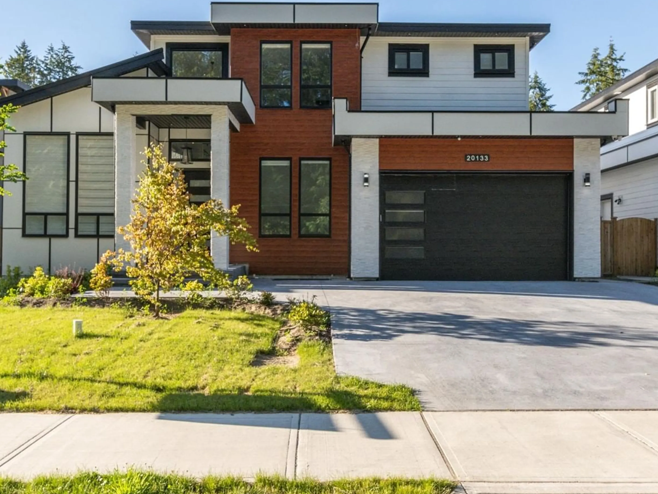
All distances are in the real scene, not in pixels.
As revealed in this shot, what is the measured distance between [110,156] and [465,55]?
11.2 m

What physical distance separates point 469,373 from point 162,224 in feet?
18.0

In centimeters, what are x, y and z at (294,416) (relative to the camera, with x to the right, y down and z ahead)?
(-31, 150, 497)

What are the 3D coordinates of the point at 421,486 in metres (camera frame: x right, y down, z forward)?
(0.57, 1.50, 3.57)

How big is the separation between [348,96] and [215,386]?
39.5 feet

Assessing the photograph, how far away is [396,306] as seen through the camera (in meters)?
11.0

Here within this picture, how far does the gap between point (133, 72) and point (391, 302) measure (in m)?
10.0

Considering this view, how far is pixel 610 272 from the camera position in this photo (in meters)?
18.2

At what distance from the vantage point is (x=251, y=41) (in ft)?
51.7

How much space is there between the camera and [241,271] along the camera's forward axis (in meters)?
14.8

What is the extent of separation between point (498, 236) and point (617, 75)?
127ft

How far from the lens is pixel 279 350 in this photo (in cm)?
736

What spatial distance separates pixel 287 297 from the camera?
11.3 m

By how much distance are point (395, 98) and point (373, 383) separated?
12.9 metres

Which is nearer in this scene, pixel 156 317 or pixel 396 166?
pixel 156 317

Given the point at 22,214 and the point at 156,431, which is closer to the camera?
the point at 156,431

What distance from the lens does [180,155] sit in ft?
55.6

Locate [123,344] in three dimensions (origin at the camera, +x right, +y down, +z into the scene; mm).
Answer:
(-2704, 1284, 7185)

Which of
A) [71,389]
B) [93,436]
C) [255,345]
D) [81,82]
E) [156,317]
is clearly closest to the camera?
[93,436]

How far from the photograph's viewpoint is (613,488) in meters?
3.71

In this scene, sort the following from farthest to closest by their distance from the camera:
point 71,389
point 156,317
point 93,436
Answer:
point 156,317
point 71,389
point 93,436

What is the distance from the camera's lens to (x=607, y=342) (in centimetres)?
804

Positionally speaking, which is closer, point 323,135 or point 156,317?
point 156,317
